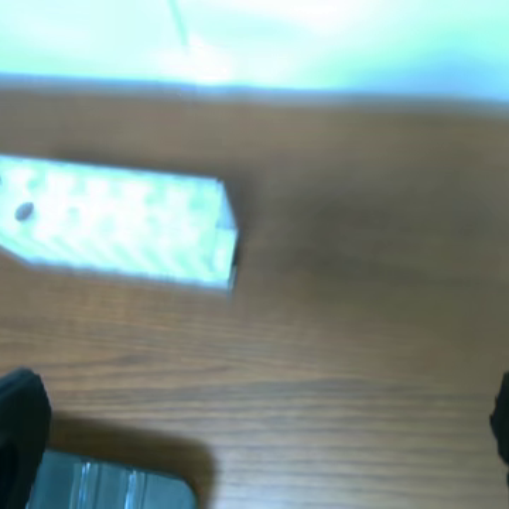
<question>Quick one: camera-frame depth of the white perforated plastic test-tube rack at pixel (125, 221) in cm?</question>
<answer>31.1 centimetres</answer>
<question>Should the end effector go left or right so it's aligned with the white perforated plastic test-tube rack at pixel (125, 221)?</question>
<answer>left</answer>
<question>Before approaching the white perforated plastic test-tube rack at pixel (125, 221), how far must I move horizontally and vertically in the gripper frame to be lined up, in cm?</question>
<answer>left 10.1 centimetres; down 5.1 centimetres</answer>
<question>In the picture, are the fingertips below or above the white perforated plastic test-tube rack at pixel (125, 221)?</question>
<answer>below</answer>
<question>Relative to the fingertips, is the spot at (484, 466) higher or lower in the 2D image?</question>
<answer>lower</answer>
